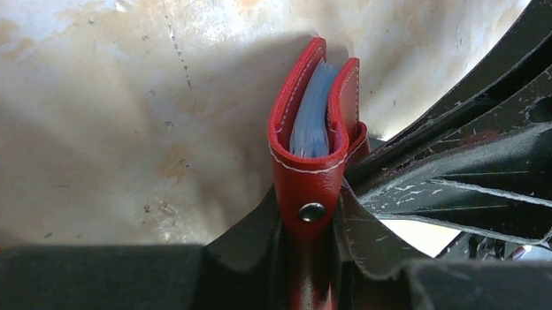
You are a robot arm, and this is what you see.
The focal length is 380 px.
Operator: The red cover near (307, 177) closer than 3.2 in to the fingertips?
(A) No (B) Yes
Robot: B
